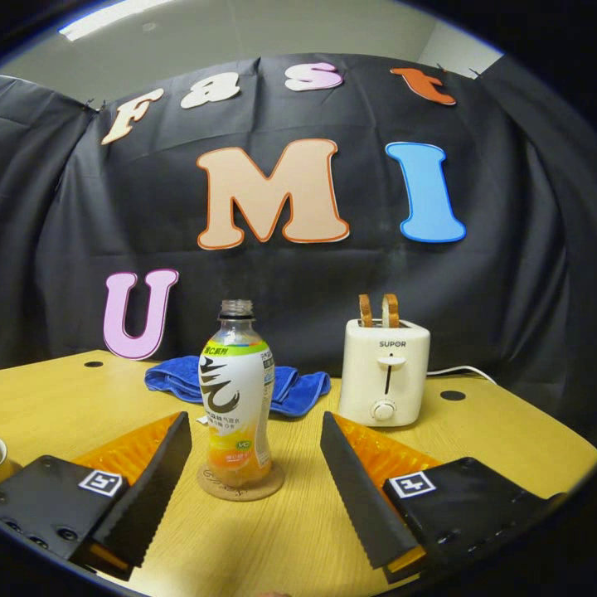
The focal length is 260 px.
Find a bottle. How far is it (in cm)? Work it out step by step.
Pixel: (237, 395)
Opposite edges: (202, 396), (272, 390)
Size in pixels = √((272 - 202)² + (396 - 390)²) = 70 px
Physical size ≈ 5.7 cm
Depth = focal length × physical size / size in pixels = 260 × 5.7 / 70 = 21.2 cm
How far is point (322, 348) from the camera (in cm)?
61.1
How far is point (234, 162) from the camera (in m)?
0.583
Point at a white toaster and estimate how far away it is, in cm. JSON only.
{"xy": [385, 373], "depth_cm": 32.7}
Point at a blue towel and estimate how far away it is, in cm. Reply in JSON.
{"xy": [286, 385], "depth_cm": 47.5}
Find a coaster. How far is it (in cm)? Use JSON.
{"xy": [239, 484], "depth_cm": 20.4}
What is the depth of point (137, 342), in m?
0.716
